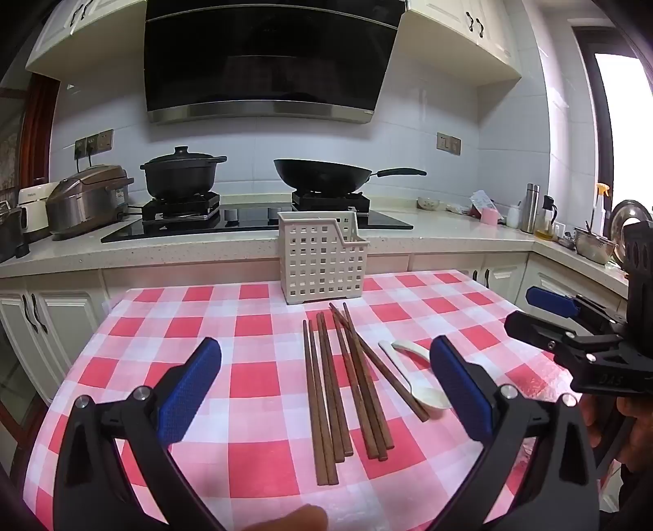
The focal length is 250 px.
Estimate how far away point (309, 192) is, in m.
0.710
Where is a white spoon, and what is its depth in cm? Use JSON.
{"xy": [428, 398], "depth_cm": 23.6}
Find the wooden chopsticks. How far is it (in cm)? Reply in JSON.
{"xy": [357, 390], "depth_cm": 24.7}
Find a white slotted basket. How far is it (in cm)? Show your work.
Pixel: (323, 266)
Edges: (322, 217), (322, 300)
Size in pixels = 300 - 217 = 83 px
Physical size ≈ 14.4 cm
Depth = focal length · physical size / size in pixels = 250 · 14.4 / 83 = 43.4 cm
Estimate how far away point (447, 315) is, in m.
0.407
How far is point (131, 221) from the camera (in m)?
0.624
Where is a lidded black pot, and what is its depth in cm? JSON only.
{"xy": [180, 174], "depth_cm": 55.7}
